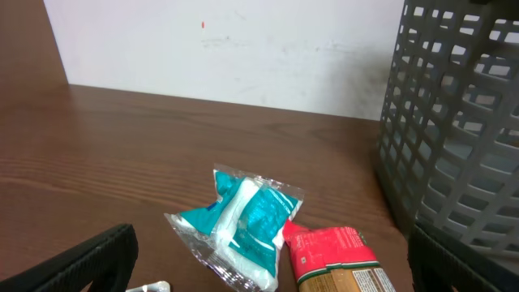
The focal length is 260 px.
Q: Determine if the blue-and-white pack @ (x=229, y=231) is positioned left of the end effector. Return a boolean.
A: true
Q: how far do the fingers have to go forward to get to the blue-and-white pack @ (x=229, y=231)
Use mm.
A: about 102 millimeters
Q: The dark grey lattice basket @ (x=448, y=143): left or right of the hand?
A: right
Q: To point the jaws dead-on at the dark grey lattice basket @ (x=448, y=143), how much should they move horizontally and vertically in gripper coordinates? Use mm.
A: right by 165 millimeters, down by 27 millimeters
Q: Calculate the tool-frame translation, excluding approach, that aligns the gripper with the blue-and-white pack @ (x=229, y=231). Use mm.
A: left by 27 millimeters, down by 95 millimeters
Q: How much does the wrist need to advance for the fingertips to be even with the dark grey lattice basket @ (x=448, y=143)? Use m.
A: about 0.138 meters
